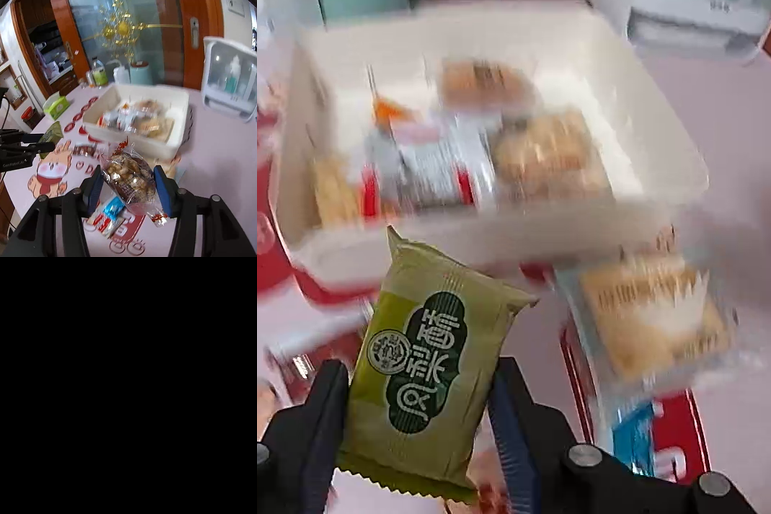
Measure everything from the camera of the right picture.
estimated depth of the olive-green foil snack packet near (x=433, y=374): 10.9 centimetres
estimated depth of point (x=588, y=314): 32.7 centimetres
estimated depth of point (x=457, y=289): 11.7 centimetres
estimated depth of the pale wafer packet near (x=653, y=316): 31.6 centimetres
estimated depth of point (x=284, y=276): 32.0 centimetres
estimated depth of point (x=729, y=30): 48.7 centimetres
